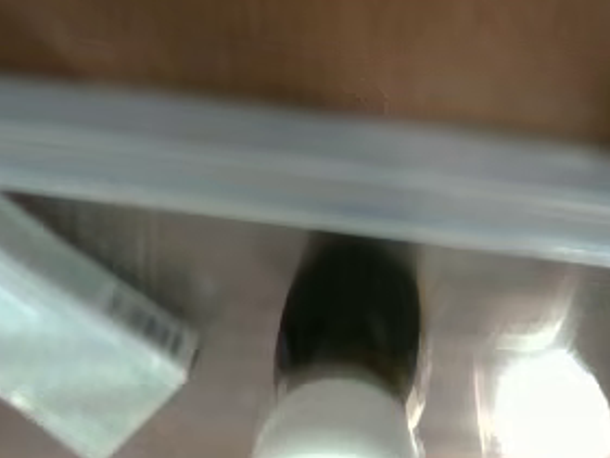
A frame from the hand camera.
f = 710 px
sensor-to-point 53,406 distance (inches): 8
point 274,255 distance to camera (inches): 9
estimated 3D distance, point 263,370 to point 255,161 (inches): 3
depth at point 307,183 (inches): 8
measured depth of point 255,161 (inches): 8
distance from camera to point 118,135 (inches): 8
deeper of point 18,42 and point 263,370: point 263,370
